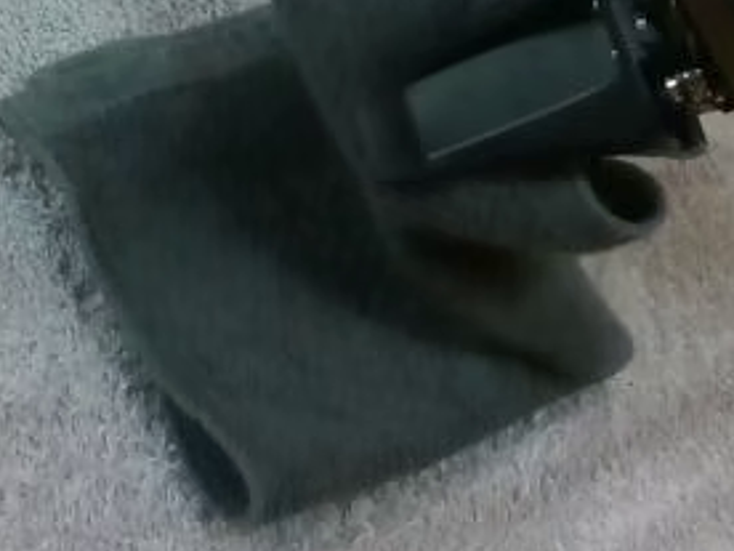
Query: What's the z-distance of the spot at pixel <158, 9> from the camera?
Result: The camera sees the spot at pixel <158, 9> at a depth of 43.7 cm.
Query: For this image, is the spot at pixel <75, 539> less than 68 cm away from the camera?
Result: yes
Query: How much distance separates the camera from the spot at pixel <714, 81>?
Result: The distance between the camera and the spot at pixel <714, 81> comes out to 32.6 cm.
Query: How far into the scene is the spot at pixel <386, 509>, counting from the camera?
Result: Along the camera's viewing axis, the spot at pixel <386, 509> is 41.1 cm out.
Query: For this image, determine the depth of the spot at pixel <131, 267>.
Result: The camera depth at the spot at pixel <131, 267> is 39.9 cm.
Query: Is the gap between the camera and the spot at pixel <461, 539> smaller than 50 cm?
Result: yes
Query: What's the distance to the spot at pixel <57, 137> from the camera position?
Result: The distance from the camera to the spot at pixel <57, 137> is 40.0 cm.
